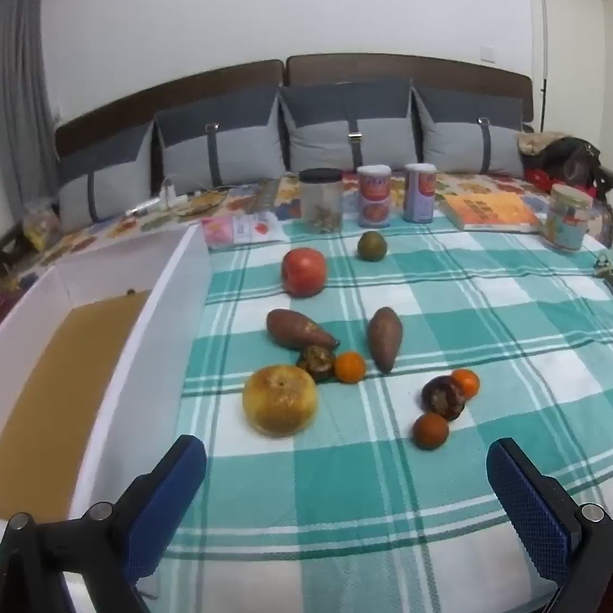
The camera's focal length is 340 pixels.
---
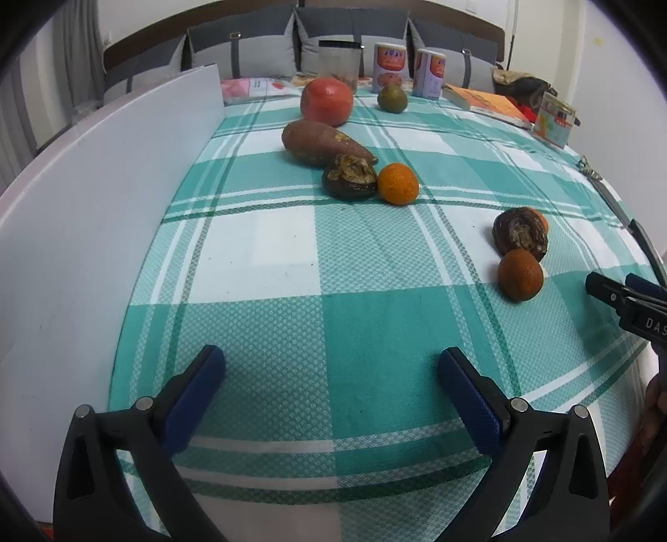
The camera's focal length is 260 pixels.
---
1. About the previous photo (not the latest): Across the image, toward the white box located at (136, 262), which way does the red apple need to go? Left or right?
left
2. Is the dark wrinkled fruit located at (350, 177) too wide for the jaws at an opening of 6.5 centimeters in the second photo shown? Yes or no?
No
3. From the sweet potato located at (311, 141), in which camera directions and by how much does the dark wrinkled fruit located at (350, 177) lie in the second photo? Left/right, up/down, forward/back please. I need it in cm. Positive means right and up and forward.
[+3.0, -4.3, -2.4]
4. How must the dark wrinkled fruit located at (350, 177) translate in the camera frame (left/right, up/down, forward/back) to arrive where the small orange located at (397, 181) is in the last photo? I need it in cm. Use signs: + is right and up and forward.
[+3.2, -0.3, -0.3]
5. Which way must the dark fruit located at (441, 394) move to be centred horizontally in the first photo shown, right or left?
left
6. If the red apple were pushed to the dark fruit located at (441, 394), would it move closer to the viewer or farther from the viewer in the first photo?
closer
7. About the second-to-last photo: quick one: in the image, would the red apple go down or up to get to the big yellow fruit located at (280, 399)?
down
